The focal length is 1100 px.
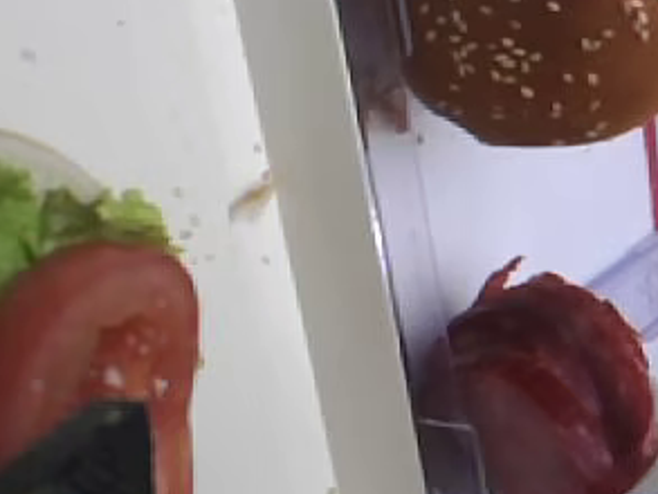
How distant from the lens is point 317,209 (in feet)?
0.878

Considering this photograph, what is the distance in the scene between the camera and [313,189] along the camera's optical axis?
26.6 cm

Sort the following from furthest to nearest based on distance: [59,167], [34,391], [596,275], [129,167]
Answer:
[596,275], [129,167], [59,167], [34,391]

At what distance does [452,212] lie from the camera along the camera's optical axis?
0.324 metres

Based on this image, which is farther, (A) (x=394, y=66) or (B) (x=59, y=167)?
(A) (x=394, y=66)

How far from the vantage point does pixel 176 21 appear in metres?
0.248

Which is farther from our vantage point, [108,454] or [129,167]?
[129,167]

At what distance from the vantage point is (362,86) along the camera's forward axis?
25.8 centimetres

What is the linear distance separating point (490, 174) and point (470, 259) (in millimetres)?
28

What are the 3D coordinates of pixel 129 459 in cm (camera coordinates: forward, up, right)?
(11.4, -2.1, -2.0)

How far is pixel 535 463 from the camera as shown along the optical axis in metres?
0.269

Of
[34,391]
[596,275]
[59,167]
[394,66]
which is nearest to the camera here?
[34,391]

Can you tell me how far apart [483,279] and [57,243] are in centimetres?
16.8

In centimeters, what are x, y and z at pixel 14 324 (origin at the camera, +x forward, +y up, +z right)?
(18.4, -1.2, -5.0)

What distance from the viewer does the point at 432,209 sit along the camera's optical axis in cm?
31.8

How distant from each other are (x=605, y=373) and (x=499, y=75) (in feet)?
0.280

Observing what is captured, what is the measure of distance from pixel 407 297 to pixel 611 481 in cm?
6.6

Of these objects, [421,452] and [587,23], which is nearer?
[587,23]

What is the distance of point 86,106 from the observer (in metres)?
0.233

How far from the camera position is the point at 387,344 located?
272 millimetres

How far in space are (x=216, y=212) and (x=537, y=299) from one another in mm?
90

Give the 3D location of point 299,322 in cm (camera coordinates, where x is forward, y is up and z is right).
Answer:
(28.1, -1.9, -0.7)
